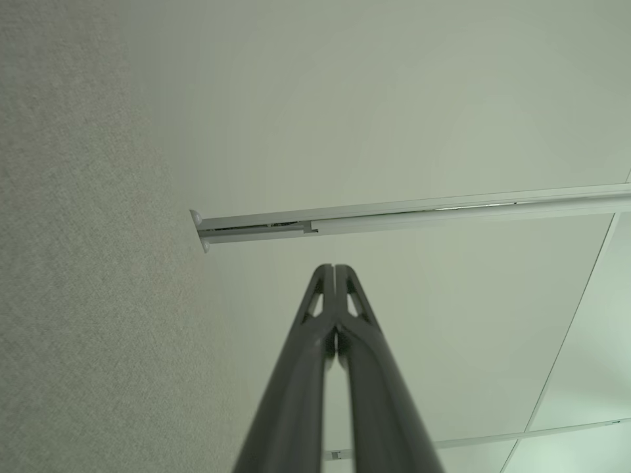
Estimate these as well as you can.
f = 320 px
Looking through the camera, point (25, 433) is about 157 mm away.
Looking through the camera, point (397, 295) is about 895 mm away.
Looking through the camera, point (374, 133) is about 687 mm away.
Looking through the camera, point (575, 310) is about 917 mm away.
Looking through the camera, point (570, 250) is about 848 mm away.
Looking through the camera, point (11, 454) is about 148 mm away.
